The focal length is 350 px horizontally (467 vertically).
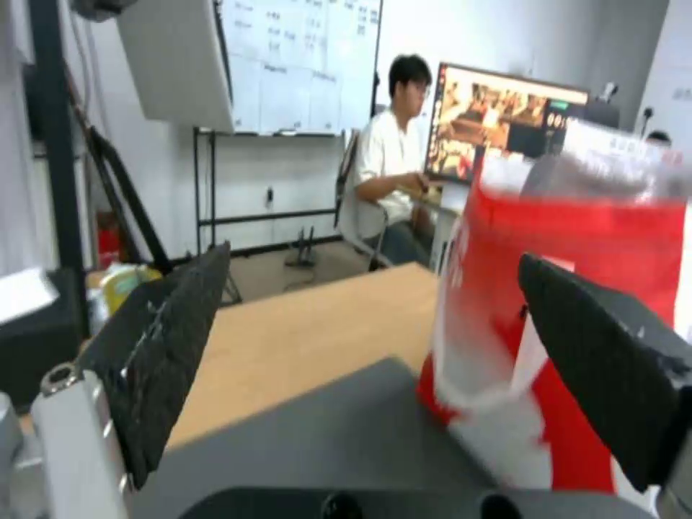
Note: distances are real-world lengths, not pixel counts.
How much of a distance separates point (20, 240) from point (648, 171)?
918 millimetres

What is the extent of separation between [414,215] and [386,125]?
1.471 ft

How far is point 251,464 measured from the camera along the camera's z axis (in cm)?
40.4

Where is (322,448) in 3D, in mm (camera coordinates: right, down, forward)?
(-32, 176, 439)

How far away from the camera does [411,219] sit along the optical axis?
6.883 feet

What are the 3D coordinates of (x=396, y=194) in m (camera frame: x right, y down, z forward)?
(0.288, -0.297, 2.063)

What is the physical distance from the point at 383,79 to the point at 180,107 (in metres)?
2.261

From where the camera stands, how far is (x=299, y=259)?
310.6cm

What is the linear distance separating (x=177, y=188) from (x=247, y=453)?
266.3 cm

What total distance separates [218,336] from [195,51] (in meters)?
1.151

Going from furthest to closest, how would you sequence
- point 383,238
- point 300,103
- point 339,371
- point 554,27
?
point 554,27 > point 300,103 > point 383,238 > point 339,371

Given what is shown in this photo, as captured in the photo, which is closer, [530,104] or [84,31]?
[530,104]

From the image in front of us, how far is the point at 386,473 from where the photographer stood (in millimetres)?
423

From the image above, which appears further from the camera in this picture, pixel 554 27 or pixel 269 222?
pixel 554 27

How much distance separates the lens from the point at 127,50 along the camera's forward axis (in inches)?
58.37

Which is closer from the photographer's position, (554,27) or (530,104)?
(530,104)

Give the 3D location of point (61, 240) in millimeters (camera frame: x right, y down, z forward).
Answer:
(-520, -30, 625)

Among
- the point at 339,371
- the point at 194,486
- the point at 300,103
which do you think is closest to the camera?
the point at 194,486

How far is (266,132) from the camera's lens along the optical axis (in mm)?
2811

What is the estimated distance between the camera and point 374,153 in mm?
2069

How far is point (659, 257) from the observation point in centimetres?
25.2

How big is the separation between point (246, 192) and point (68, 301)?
2.716 m

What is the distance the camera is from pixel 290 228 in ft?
11.029
